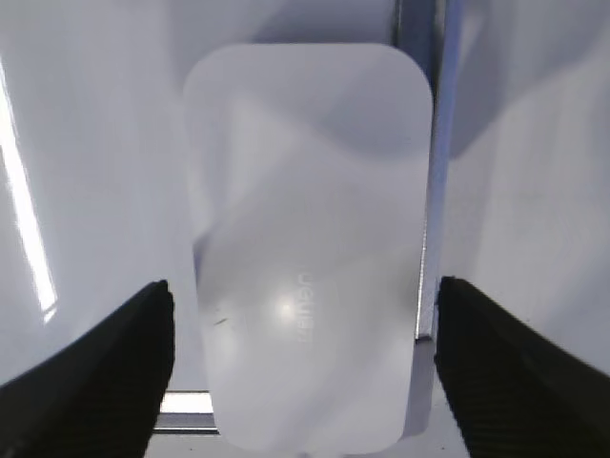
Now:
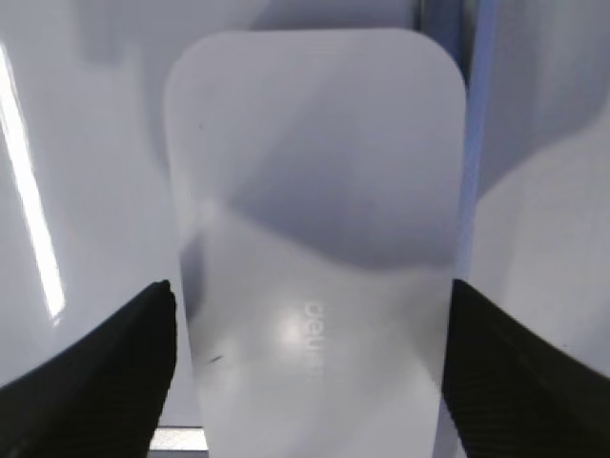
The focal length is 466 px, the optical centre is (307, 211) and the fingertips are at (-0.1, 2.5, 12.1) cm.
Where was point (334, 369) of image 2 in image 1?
[321, 334]
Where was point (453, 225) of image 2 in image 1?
[420, 216]
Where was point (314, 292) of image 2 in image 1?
[305, 266]
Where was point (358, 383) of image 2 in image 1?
[342, 347]
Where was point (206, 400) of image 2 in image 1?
[212, 360]
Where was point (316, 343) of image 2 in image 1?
[308, 307]
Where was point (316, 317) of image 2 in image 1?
[308, 285]
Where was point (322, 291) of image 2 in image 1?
[311, 265]
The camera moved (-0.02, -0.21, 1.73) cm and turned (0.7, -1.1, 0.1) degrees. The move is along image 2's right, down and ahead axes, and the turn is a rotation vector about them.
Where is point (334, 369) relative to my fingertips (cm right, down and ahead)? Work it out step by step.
Match in image 1: (321, 334)
Lens distortion: small
With the camera's turn undone = (321, 334) rotated by (-0.7, 1.1, -0.1) degrees = (330, 340)
Disparity in y = 340 - 369 = -29 px
Pixels from centre = 340 - 211 = 129 px
Depth = (focal length * move down - pixels from centre * move ahead) / disparity = (466 * (-0.21) - 129 * 1.73) / (-29) = (-97.86 - 223.17) / (-29) = -321.03 / (-29) = 11.1 cm
Right of the camera = (x - centre x) * depth / focal length = (334 - 307) * 11.1 / 466 = 0.6 cm
Down from the camera = (y - centre y) * depth / focal length = (369 - 211) * 11.1 / 466 = 3.8 cm
From the fingertips = (right, down, depth) - fingertips = (0.6, 3.8, 11.1) - (-0.1, 2.5, 12.1) = (0.7, 1.3, -1.0) cm
Would closing now pinch that exact spot? yes
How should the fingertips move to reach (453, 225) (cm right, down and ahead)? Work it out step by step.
Match in image 1: (420, 216)
Lens distortion: small
With the camera's turn undone = (420, 216) rotated by (-0.7, 1.1, -0.1) degrees = (430, 222)
Disparity in x = 430 - 453 = -23 px
Pixels from centre = 430 - 307 = 123 px
Depth = (focal length * move right - pixels from centre * move ahead) / disparity = (466 * (-0.02) - 123 * 1.73) / (-23) = (-9.32 - 212.79) / (-23) = -222.11 / (-23) = 9.7 cm
Right of the camera = (x - centre x) * depth / focal length = (453 - 307) * 9.7 / 466 = 3.0 cm
Down from the camera = (y - centre y) * depth / focal length = (225 - 211) * 9.7 / 466 = 0.3 cm
From the fingertips = (right, down, depth) - fingertips = (3.0, 0.3, 9.7) - (-0.1, 2.5, 12.1) = (3.1, -2.2, -2.4) cm
Would closing now pinch that exact spot? no
